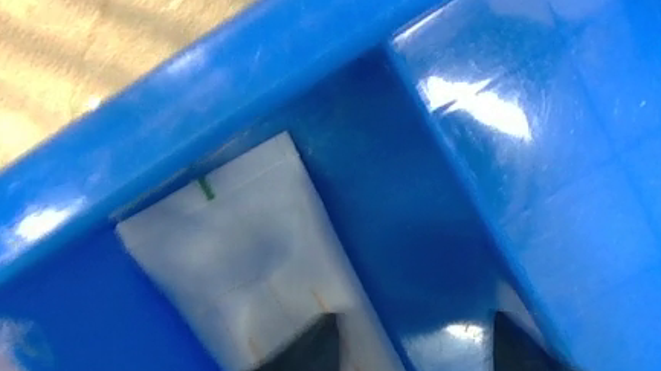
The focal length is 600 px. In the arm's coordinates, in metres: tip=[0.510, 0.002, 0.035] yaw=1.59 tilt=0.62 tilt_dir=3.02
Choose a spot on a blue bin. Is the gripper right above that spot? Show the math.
Blue bin: at (594, 100)
Going straight down, the gripper lands at: (407, 299)
Gap right in the picture ~ 0.048 m
Gap up in the picture ~ 0.054 m
Picture right, in the arm's axes = (cos(yaw), sin(yaw)) = (cos(1.59), sin(1.59)) = (-0.019, 1.000)
Picture up, in the arm's axes = (-sin(yaw), cos(yaw)) = (-1.000, -0.019)
Move = gap right * picture right + gap up * picture up = 0.048 * (-0.019, 1.000) + 0.054 * (-1.000, -0.019) = (-0.055, 0.047) m
New position = tip + move = (0.510, 0.002) + (-0.055, 0.047) = (0.455, 0.049) m
Distance to move = sqrt((-0.055)**2 + 0.047**2) = 0.072 m
Lined up (within 0.02 m)? 0.072 >= 0.02, so no
